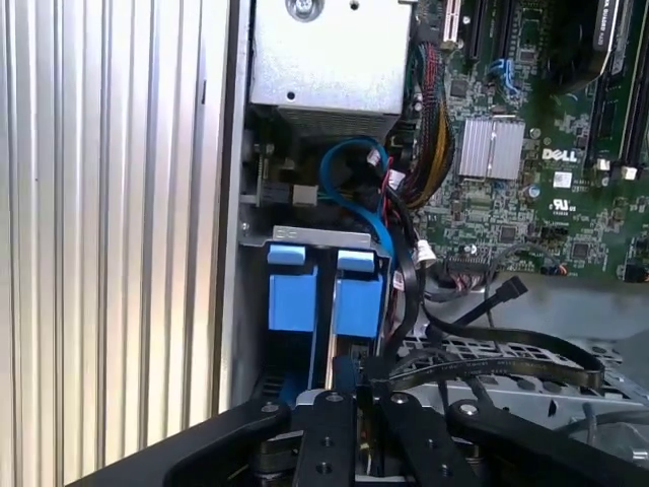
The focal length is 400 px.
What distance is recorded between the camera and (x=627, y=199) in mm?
303

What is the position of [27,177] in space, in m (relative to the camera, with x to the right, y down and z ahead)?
(-0.255, -0.061, 0.340)

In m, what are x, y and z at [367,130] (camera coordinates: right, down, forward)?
(0.021, -0.058, 0.197)

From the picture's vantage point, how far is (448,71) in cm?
29.4

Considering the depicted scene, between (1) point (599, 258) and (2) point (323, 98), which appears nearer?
(2) point (323, 98)

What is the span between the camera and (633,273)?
12.01 inches

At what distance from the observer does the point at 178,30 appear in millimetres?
322

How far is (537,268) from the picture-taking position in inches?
12.31

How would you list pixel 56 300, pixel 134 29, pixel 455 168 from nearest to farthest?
pixel 455 168 → pixel 134 29 → pixel 56 300

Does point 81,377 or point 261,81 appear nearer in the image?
point 261,81

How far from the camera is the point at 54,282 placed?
0.349 metres

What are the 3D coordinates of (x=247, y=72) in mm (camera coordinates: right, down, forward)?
(-31, -70, 160)

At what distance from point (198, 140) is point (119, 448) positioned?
29.1cm

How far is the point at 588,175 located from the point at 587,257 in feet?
0.208

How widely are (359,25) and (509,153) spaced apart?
18.1 cm

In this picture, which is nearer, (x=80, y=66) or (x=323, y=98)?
(x=323, y=98)

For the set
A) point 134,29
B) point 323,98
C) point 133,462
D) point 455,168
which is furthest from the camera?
point 134,29

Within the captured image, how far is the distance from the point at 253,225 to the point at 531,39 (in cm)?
25.2

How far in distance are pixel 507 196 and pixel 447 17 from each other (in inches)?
5.34

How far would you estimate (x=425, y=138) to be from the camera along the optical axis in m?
0.232

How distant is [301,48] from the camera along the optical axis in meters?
0.160

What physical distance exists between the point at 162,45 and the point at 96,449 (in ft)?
1.196

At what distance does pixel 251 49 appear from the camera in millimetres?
161
